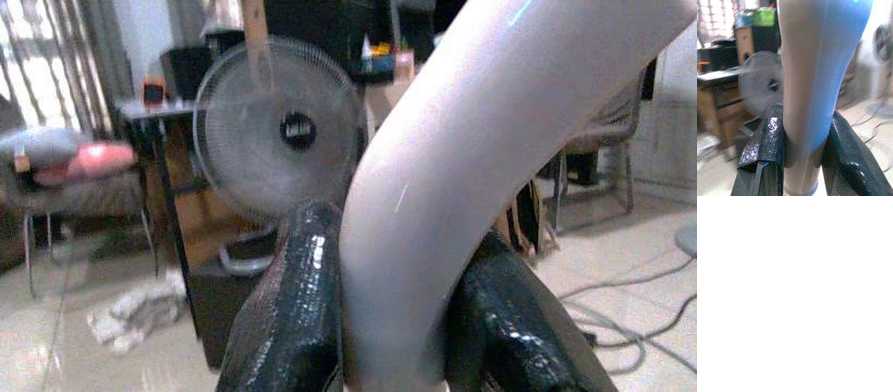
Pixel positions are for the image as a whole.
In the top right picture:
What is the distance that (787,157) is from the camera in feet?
0.244

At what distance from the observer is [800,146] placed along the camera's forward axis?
67 mm

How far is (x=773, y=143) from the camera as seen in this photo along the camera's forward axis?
0.196ft

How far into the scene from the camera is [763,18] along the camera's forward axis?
3.853 ft

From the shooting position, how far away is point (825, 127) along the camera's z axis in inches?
2.51

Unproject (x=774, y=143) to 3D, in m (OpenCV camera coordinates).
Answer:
(-0.007, 0.017, 0.060)

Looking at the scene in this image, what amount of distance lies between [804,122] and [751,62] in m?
0.950

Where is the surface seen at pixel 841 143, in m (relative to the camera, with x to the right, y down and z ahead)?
(0.017, 0.017, 0.064)

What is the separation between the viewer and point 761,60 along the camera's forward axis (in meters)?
0.995

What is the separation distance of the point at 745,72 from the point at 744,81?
4.9 cm

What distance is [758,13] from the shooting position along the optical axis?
1156mm

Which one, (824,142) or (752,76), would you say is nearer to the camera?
(824,142)

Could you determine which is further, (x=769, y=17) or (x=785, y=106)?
(x=769, y=17)

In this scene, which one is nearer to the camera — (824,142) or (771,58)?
(824,142)

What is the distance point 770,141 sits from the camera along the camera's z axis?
0.060 metres

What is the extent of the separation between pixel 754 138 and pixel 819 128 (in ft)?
0.081
